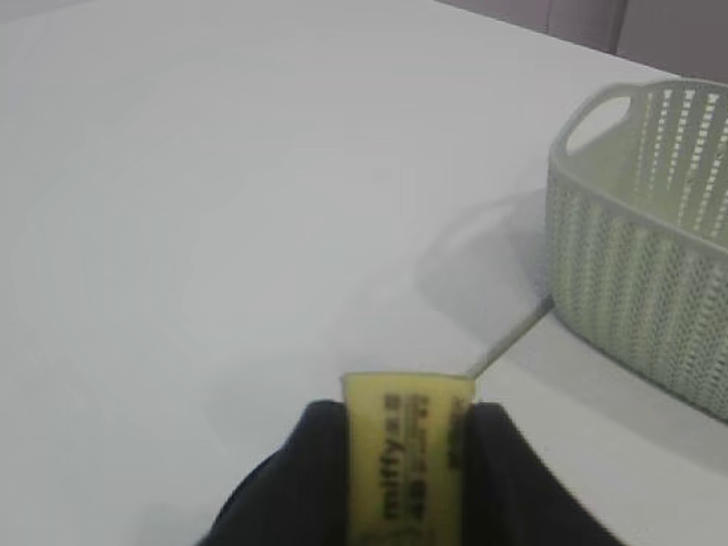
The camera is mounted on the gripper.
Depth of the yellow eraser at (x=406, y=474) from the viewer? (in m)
From where the picture was taken, the yellow eraser at (x=406, y=474) is about 0.108 m away.

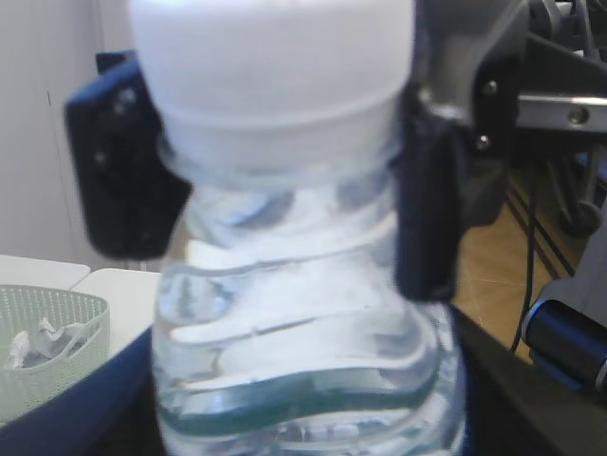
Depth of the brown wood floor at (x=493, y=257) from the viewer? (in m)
From where the picture was taken, the brown wood floor at (x=493, y=257) is about 2.655 m away.

